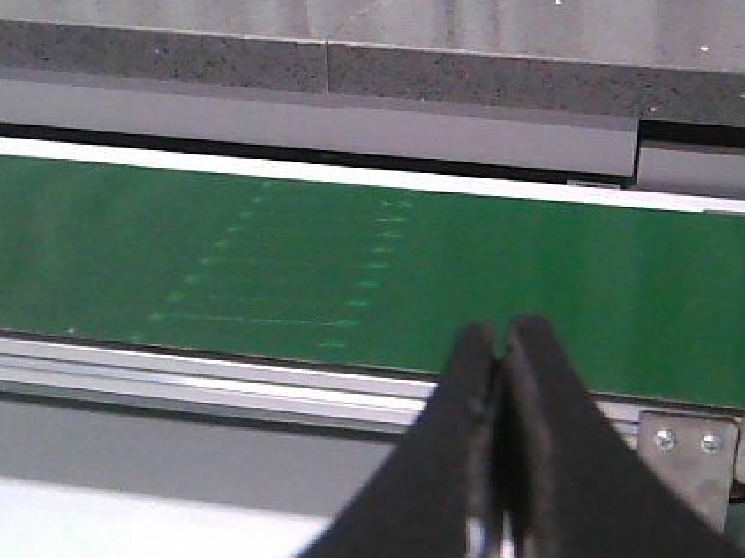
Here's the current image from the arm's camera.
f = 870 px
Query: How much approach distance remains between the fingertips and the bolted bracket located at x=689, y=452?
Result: ~15 centimetres.
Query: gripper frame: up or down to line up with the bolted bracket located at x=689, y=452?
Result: Down.
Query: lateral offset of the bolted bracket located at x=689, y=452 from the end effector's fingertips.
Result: Right: 6 centimetres.
